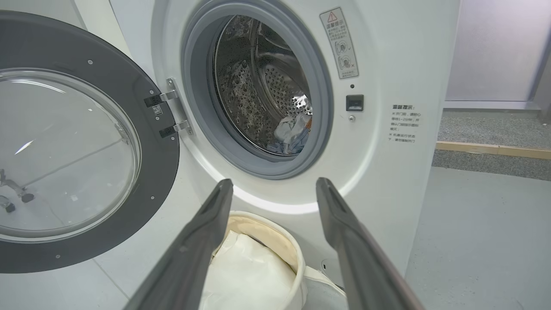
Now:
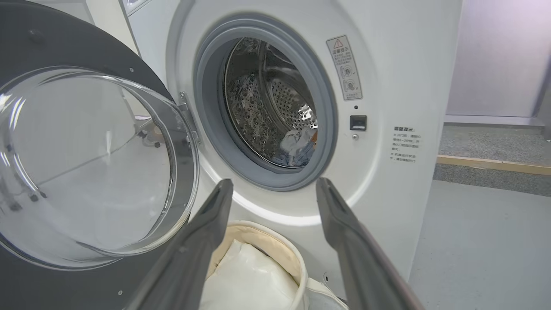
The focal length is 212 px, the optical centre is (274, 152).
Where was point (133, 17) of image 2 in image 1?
[115, 0]
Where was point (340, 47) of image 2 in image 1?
[334, 20]
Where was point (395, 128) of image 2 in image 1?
[393, 106]
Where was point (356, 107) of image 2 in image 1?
[352, 86]
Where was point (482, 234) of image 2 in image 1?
[479, 219]
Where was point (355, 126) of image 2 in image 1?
[352, 107]
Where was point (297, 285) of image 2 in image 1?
[294, 273]
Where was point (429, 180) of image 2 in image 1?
[429, 162]
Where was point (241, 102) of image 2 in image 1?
[233, 90]
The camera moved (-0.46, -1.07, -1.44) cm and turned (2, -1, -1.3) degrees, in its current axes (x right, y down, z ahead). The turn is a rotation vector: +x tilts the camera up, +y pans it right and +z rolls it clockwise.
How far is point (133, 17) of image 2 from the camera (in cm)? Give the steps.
Match in image 1: (115, 0)
Lens distortion: too large to triangulate
Estimated depth ~ 41.6 cm
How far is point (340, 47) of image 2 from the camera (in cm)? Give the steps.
Match in image 1: (334, 20)
Lens distortion: small
Corrected for the turn = (334, 20) rotated by (-2, 1, 1.3) degrees = (340, 31)
Disparity in y = 31 - 47 = -16 px
Pixels from centre = 31 - 152 = -121 px
Depth = (focal length * move down - pixels from centre * move ahead) / disparity = (212 * (-1.07) - (-121) * (-1.44)) / (-16) = (-226.84 - 174.24) / (-16) = -401.08 / (-16) = 25.1 cm
